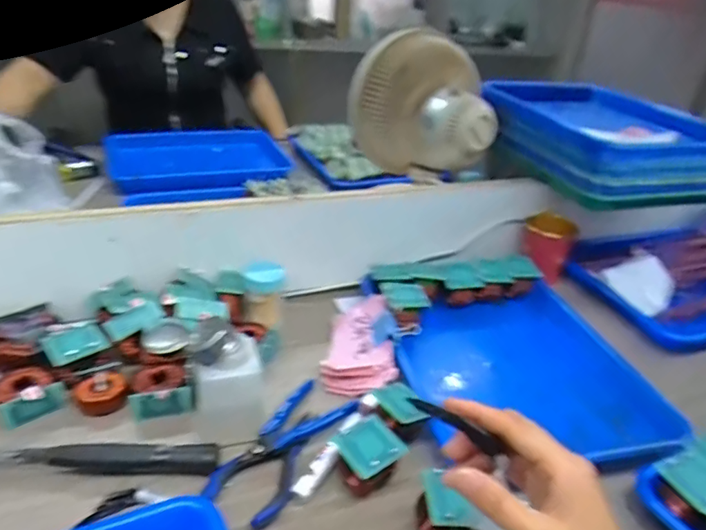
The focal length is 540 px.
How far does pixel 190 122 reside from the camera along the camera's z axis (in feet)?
4.155

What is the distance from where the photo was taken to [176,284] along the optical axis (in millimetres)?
590

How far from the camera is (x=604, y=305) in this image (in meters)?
0.757

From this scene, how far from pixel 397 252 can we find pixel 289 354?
0.461 meters

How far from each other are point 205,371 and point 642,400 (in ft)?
1.391

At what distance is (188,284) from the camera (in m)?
0.599

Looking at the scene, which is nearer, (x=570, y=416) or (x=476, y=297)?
(x=570, y=416)

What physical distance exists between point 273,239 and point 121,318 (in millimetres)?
572

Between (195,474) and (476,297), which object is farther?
(476,297)

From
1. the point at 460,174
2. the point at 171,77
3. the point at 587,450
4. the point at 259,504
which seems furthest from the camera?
the point at 171,77

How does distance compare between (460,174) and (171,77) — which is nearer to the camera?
(460,174)

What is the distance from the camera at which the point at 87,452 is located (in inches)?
17.24

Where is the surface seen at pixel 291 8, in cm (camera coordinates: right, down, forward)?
(-28.1, -117.8, 247.1)

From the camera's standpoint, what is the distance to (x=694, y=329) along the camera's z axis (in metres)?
0.689

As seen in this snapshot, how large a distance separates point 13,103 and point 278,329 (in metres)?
0.867

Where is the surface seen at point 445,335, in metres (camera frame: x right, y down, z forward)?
(0.112, 0.085, 0.648)

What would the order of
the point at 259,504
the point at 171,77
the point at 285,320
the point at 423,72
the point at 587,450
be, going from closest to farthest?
1. the point at 259,504
2. the point at 587,450
3. the point at 285,320
4. the point at 423,72
5. the point at 171,77

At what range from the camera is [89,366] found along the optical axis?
1.686ft

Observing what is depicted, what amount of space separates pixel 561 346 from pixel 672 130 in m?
0.403

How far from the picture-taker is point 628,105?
928mm

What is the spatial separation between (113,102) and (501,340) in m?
1.088

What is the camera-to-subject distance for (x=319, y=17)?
2491 mm

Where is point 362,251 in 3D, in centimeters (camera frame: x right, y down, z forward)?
(1.8, -2.6, 105.2)
